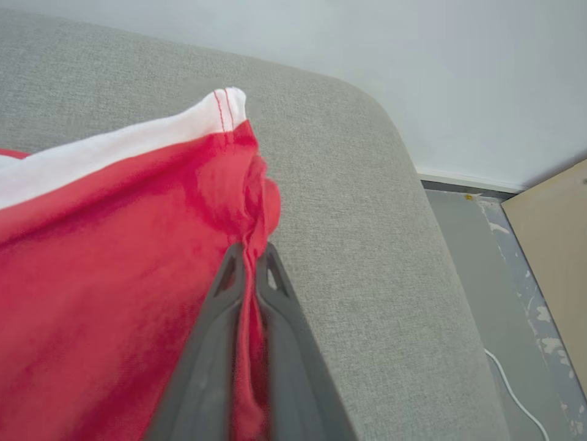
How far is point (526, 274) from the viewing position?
2.688ft

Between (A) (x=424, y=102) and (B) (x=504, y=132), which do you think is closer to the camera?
(A) (x=424, y=102)

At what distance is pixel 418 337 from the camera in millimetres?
205

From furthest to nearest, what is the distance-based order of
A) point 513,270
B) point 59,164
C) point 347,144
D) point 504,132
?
point 513,270 > point 504,132 > point 347,144 > point 59,164

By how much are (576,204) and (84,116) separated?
1.07 meters

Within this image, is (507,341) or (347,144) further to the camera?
(507,341)

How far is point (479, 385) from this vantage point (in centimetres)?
21.1

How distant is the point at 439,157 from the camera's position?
70.7 cm

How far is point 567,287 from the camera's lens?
77.2 cm

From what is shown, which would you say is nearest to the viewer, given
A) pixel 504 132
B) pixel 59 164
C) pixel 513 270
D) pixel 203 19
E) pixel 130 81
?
pixel 59 164

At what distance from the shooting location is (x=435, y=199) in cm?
81.4

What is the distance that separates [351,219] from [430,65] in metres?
0.40

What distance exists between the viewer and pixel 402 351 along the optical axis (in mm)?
194

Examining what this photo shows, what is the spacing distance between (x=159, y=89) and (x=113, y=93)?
0.107ft

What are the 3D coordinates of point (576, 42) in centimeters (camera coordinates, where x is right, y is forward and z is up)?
(44.6, 50.2, 27.9)

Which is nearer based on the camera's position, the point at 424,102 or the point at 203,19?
the point at 203,19

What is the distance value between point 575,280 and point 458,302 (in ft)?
2.55

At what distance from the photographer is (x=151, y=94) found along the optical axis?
207 mm

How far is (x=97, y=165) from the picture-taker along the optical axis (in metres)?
0.14

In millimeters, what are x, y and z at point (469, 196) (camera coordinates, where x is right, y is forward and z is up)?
(475, 855, 64)

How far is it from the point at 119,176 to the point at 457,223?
0.83 meters

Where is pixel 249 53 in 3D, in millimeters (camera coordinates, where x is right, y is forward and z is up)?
(-63, 427, 234)

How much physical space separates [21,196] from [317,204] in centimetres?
17.3
